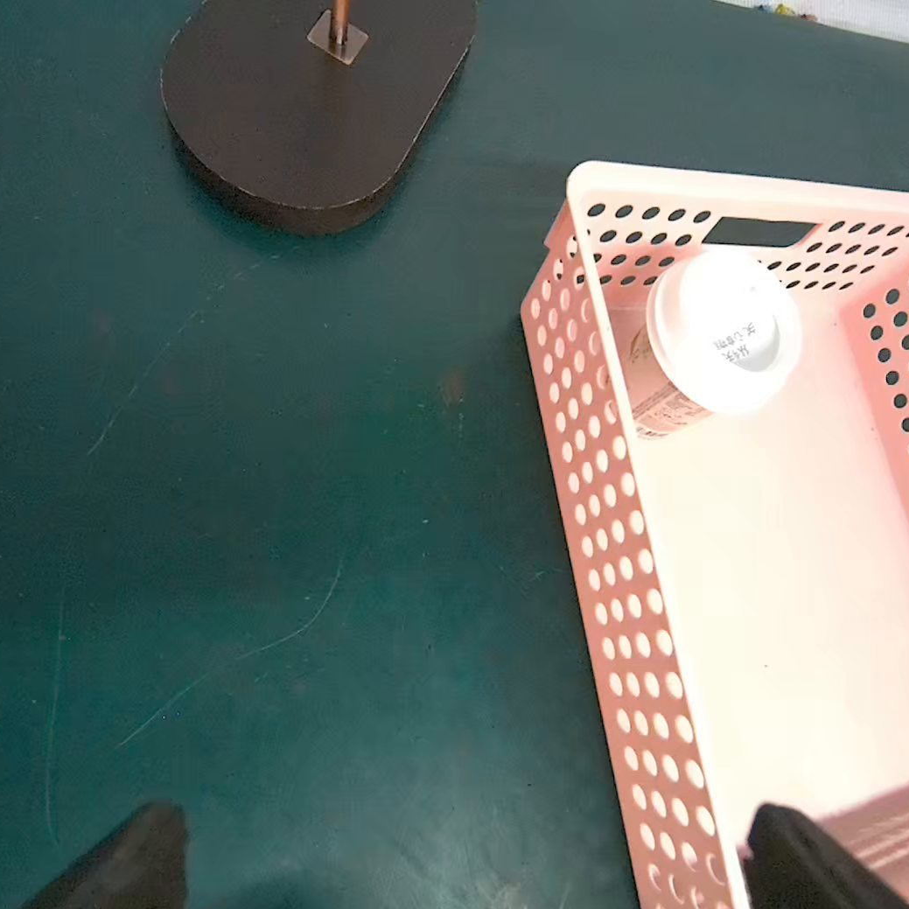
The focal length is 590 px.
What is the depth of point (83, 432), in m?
0.245
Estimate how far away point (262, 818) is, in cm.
22.8
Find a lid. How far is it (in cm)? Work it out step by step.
Pixel: (726, 325)
Endpoints: (664, 275), (782, 383)
Apparent span = sqrt((782 - 664)**2 + (383 - 275)**2) = 160 px
Actual span ~ 6.8 cm
Distance from the camera = focal length * actual span / apparent span = 590 * 6.8 / 160 = 25.1 cm
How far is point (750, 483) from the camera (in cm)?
33.2
